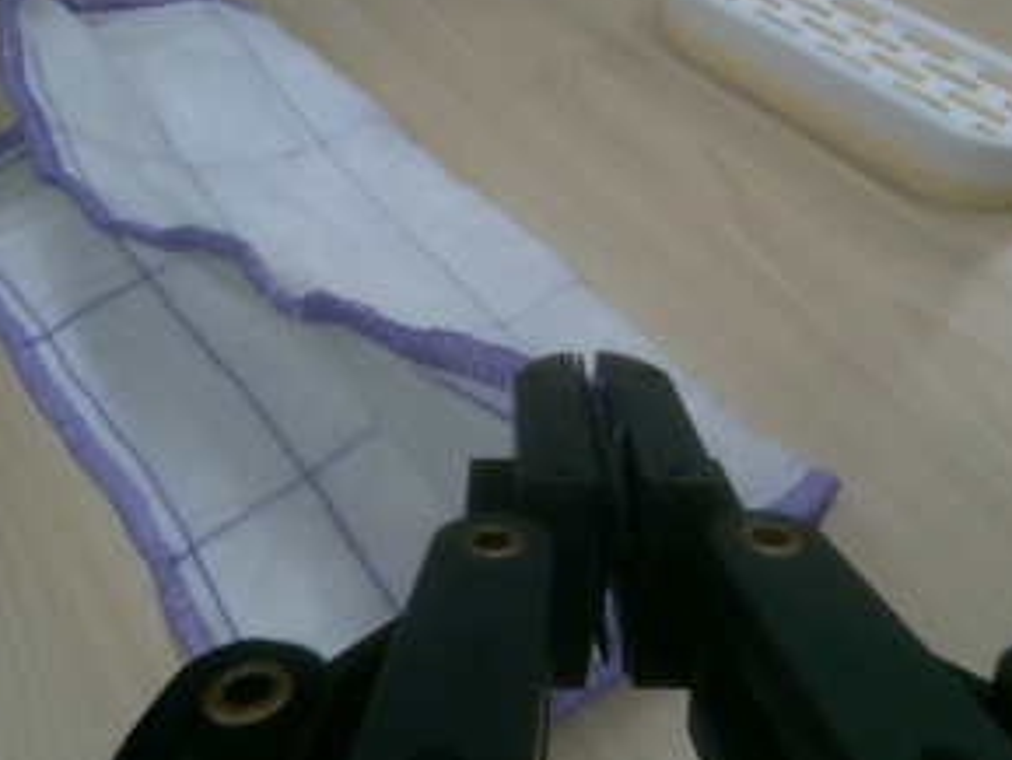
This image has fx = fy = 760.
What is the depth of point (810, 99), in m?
0.261
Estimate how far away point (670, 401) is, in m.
0.093
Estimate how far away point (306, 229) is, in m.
0.240
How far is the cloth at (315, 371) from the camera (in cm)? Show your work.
Actual size ≈ 14.8 cm
Edge pixels: (154, 570), (465, 187)
Size in the image = √((465 − 154)² + (570 − 187)²) = 493 px
Depth = focal length × actual size ÷ size in the image = 760 × 14.8 ÷ 493 = 22.8 cm
